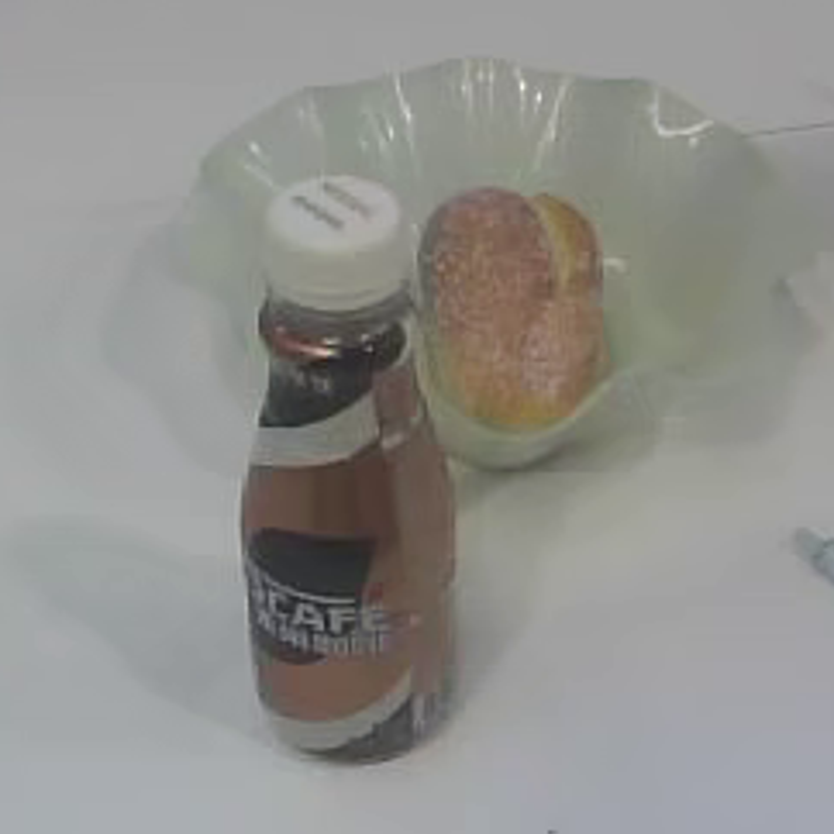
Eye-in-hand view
camera range to the bread: 550 millimetres.
camera range to the coffee bottle: 412 millimetres.
width across the coffee bottle: 49 millimetres.
